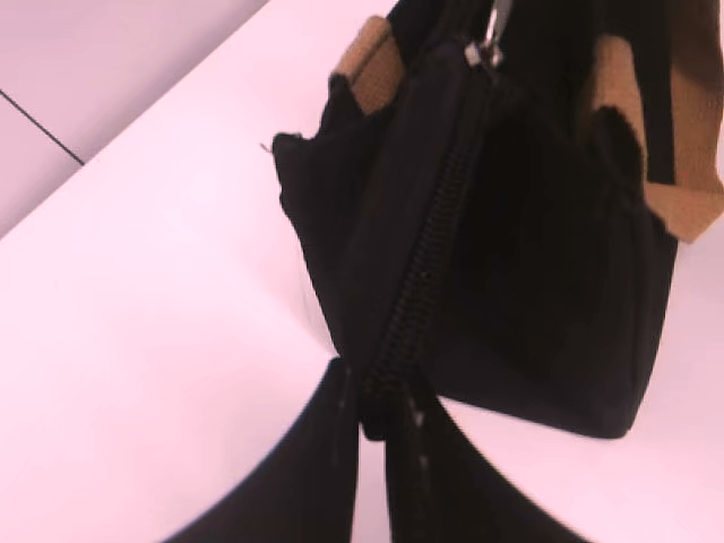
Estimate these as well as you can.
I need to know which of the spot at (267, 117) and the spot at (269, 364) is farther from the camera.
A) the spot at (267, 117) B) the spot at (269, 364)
A) the spot at (267, 117)

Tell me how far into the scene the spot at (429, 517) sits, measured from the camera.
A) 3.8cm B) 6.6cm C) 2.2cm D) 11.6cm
B) 6.6cm

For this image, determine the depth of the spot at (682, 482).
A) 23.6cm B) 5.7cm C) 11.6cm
A) 23.6cm

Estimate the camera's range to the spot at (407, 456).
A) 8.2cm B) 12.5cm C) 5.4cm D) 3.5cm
A) 8.2cm

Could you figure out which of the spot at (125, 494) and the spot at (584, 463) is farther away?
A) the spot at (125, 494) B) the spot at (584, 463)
A) the spot at (125, 494)

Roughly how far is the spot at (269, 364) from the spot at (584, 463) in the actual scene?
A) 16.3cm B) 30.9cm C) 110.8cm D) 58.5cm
A) 16.3cm

